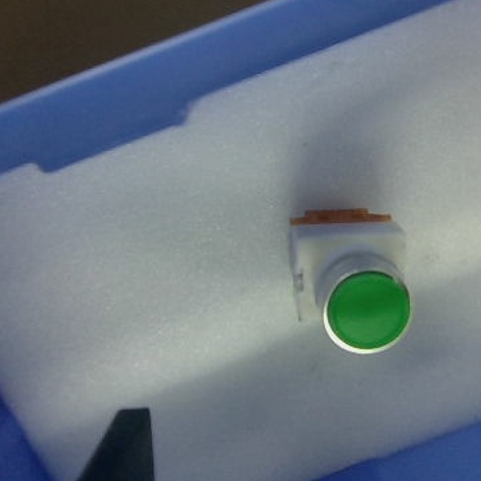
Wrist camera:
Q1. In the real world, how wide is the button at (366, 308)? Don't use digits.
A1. three centimetres

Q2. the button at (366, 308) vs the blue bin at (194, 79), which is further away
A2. the button

